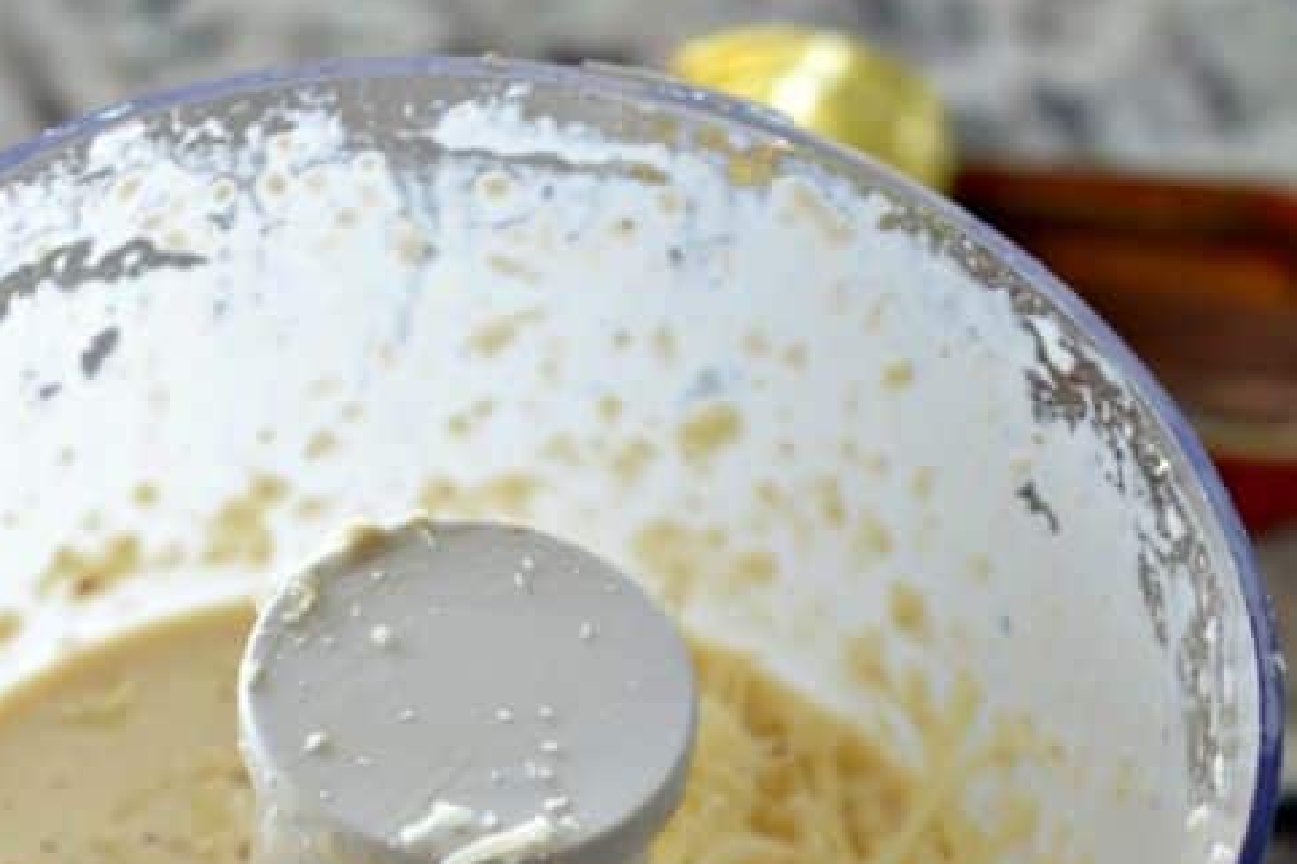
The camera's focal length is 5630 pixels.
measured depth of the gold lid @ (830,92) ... 622 mm
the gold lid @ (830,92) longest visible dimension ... 32 mm
